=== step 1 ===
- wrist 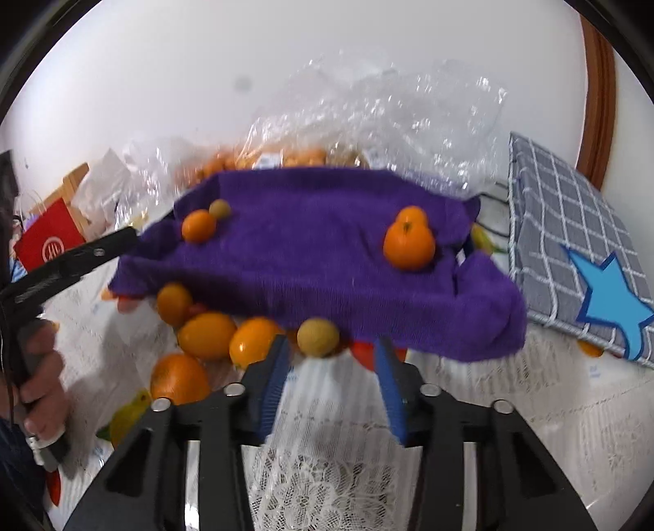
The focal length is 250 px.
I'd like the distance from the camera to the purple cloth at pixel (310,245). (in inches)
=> 9.2
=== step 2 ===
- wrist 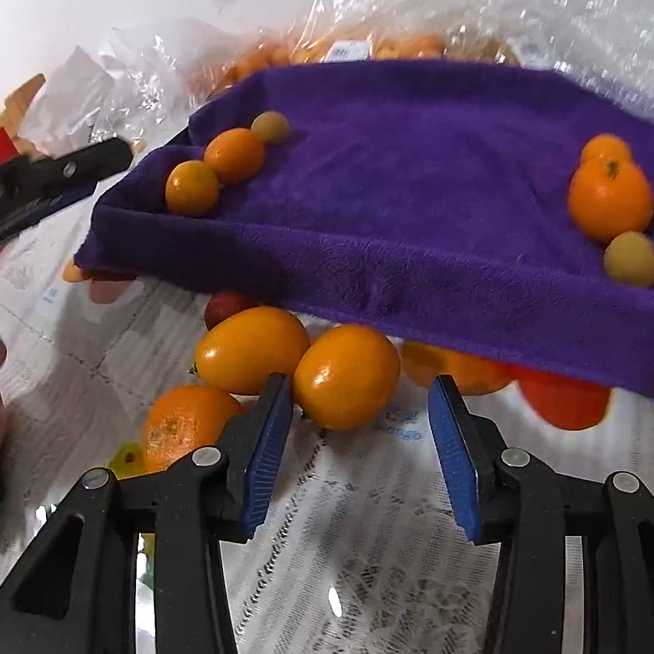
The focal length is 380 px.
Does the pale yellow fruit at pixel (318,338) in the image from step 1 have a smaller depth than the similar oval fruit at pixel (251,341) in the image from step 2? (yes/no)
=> No.
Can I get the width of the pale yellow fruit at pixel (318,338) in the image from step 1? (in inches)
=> 1.0
